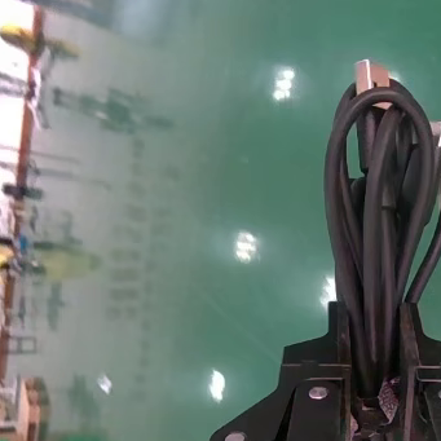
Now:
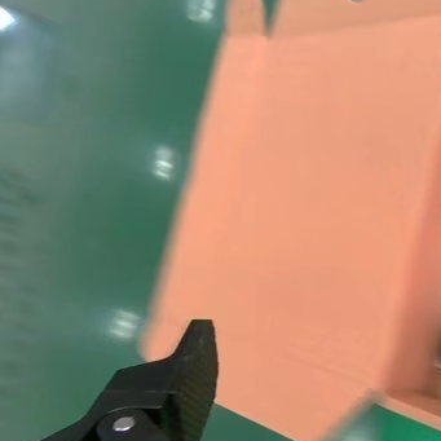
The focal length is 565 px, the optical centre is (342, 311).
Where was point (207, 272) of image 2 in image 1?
out of view
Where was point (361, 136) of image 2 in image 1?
out of view
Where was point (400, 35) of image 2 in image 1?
out of view
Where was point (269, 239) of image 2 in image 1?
out of view
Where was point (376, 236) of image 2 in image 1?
out of view
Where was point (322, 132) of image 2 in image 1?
out of view
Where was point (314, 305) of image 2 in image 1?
out of view
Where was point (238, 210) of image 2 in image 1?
out of view
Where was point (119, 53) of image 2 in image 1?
out of view
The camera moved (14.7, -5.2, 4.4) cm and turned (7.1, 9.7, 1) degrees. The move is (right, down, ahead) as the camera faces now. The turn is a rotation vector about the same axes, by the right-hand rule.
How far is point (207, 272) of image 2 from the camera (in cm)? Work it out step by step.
Same point in image 1: out of view, so can't triangulate
Depth ≈ 42.2 cm
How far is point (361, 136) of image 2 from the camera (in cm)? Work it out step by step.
Same point in image 1: out of view, so can't triangulate
Depth ≈ 34.2 cm
